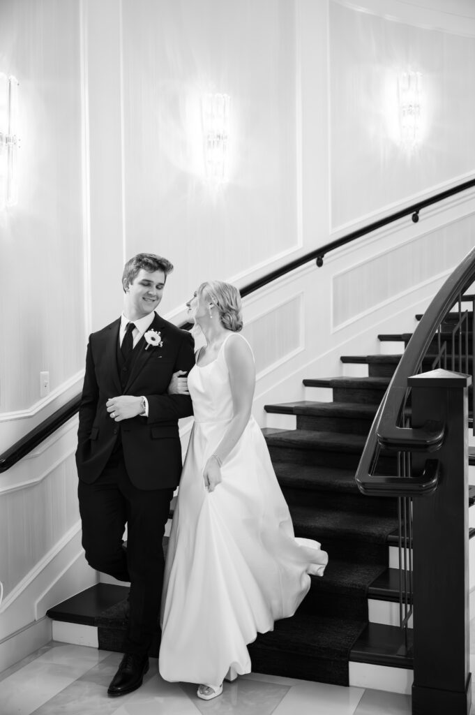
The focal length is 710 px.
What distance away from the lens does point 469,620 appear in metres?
2.49

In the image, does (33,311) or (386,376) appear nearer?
(33,311)

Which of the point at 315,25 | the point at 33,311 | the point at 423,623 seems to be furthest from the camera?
the point at 315,25

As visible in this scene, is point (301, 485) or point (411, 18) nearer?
point (301, 485)

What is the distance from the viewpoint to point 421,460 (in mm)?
2445

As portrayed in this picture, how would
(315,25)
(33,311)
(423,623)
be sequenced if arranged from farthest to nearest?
(315,25)
(33,311)
(423,623)

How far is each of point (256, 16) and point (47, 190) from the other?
92.5 inches

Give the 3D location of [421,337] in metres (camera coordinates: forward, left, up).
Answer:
(3.01, -0.78, 0.08)

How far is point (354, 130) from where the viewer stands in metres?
5.50

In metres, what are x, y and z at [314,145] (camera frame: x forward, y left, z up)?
(5.26, -0.57, 1.56)

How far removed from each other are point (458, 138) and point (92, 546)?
461 centimetres

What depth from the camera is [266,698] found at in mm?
2854

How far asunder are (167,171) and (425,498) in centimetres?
266

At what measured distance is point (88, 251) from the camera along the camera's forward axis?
12.2ft

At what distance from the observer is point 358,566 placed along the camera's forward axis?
3.37 m

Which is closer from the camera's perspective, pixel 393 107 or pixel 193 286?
pixel 193 286

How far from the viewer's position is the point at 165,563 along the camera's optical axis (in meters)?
3.14

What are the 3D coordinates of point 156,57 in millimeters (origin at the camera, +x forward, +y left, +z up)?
(4230, 480, 1778)

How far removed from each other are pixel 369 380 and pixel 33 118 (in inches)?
101

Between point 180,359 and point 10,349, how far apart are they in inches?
31.5

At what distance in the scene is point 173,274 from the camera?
4320 millimetres

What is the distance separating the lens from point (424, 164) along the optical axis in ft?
19.1

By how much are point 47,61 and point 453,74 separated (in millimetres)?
3777
